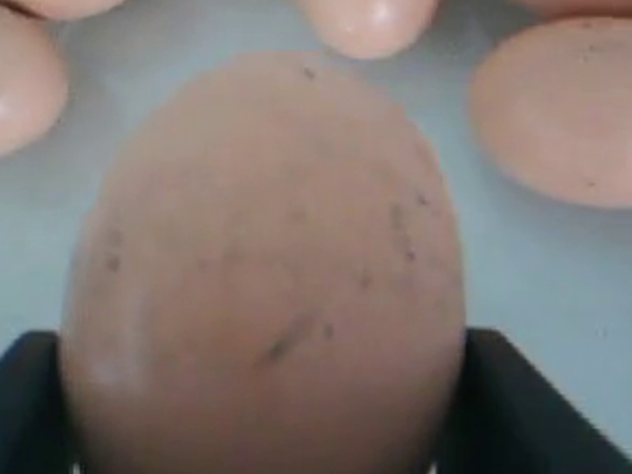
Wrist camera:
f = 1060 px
Prompt: Say how far point (229, 130) is from the brown egg near (264, 324). I need it in mm. A rough figure will do. Don't use digits.
Response: Twenty millimetres.

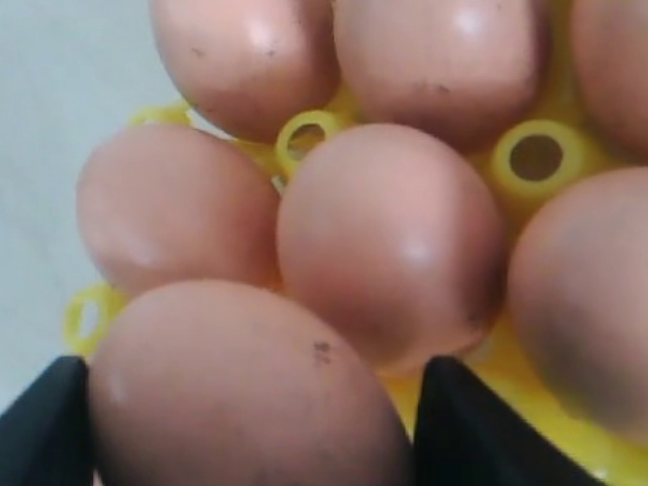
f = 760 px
Prompt: Say how far point (205, 19) is from point (125, 174). I need it in mm. A rough figure will do. Don't use digits.
Response: Thirty-eight millimetres.

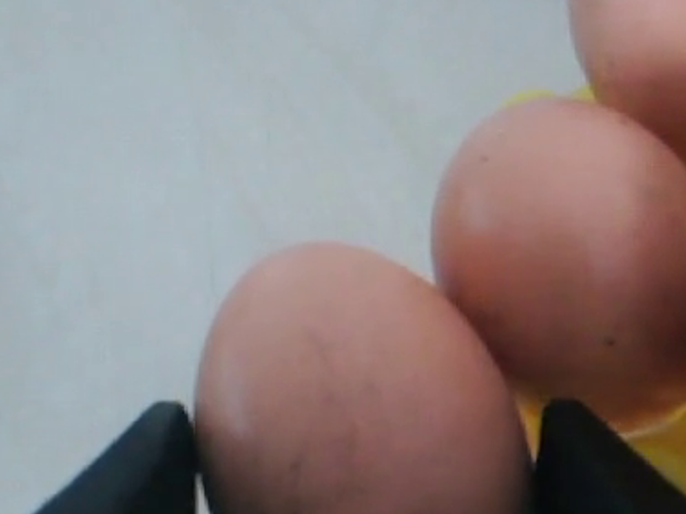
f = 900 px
Prompt: Say how far point (20, 418) is from the brown eggs near (581, 252). I need it in mm. A rough figure will do. Don't use digits.
Response: Two hundred sixteen millimetres.

